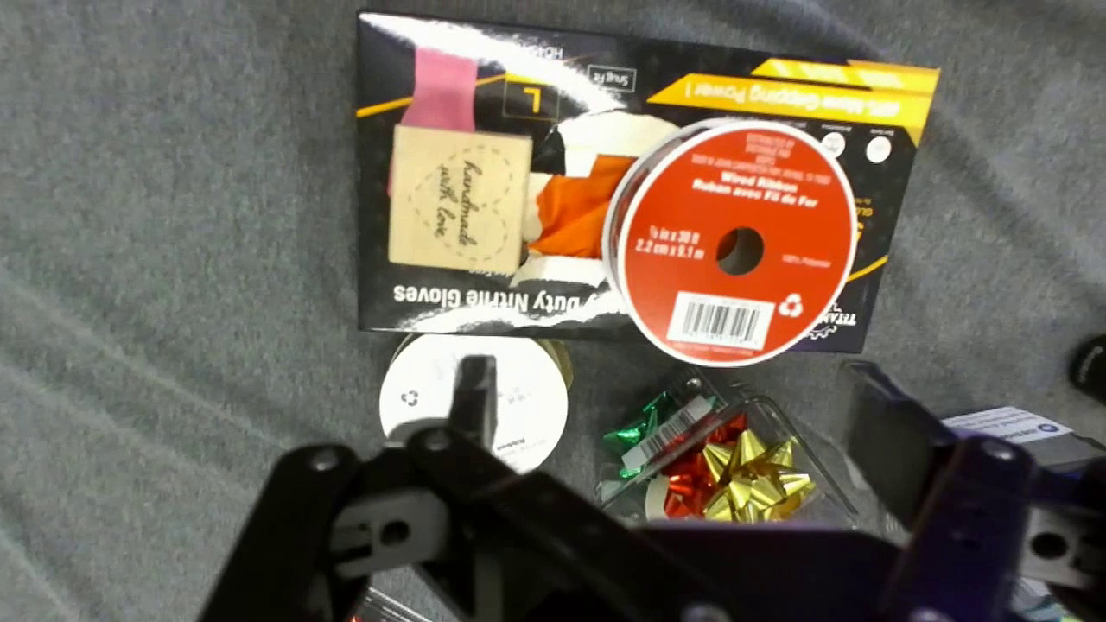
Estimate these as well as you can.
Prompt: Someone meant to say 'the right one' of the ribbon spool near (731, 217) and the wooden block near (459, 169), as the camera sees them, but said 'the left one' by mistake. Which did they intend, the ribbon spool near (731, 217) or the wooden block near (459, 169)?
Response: the ribbon spool

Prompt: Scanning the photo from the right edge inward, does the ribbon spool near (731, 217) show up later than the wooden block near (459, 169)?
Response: no

